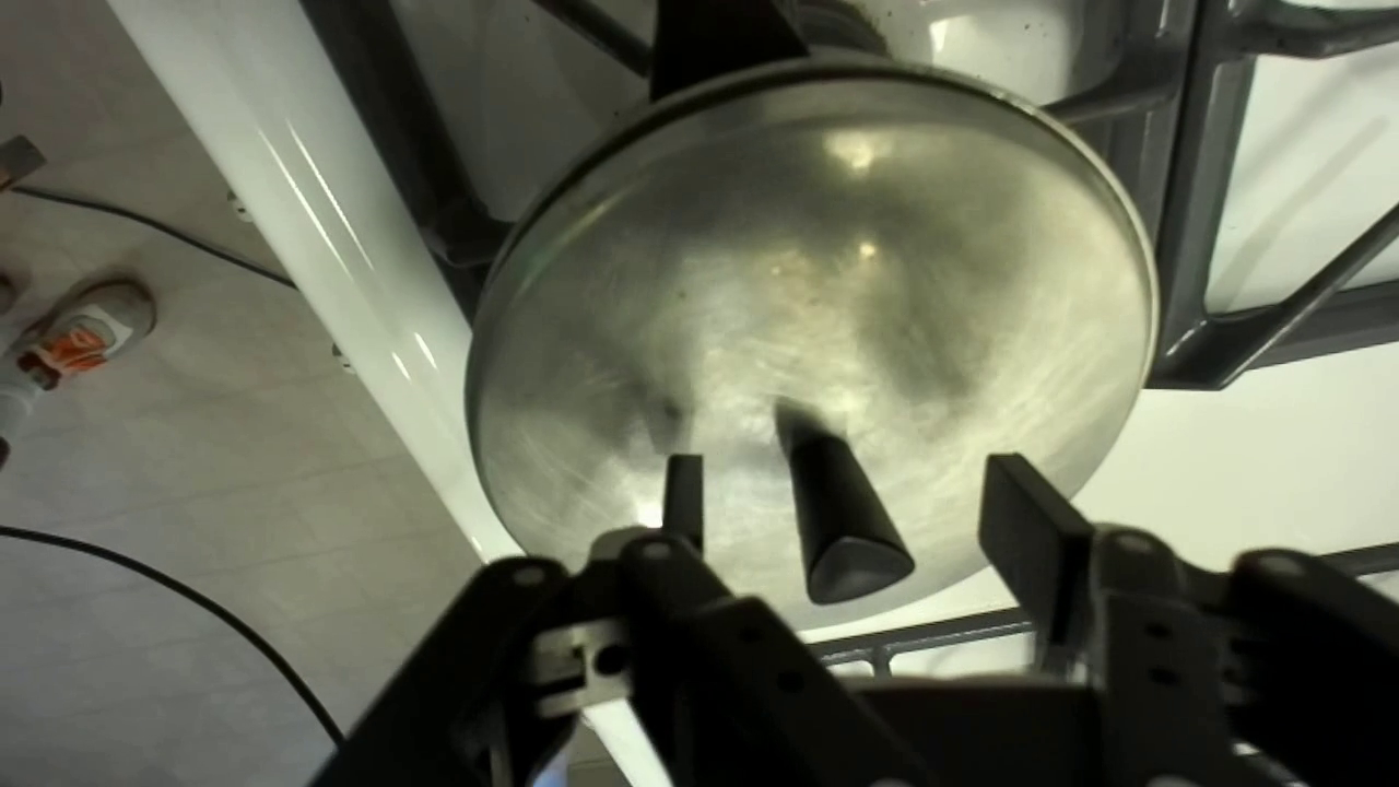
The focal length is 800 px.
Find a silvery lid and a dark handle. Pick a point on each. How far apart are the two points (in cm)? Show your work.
Silvery lid: at (810, 285), depth ≈ 14.1 cm
Dark handle: at (722, 45), depth ≈ 14.9 cm
Offset in the image plane ≈ 4.8 cm
Depth offset = 14.9 − 14.1 = 0.8 cm
Distance = √(offset in the image plane² + depth offset²) = √(4.8² + 0.8²) = 4.9 cm
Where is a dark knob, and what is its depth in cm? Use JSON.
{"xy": [837, 526], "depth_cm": 14.6}
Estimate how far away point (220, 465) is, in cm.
159.2
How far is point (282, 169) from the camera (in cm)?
23.2
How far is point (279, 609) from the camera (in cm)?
189.6
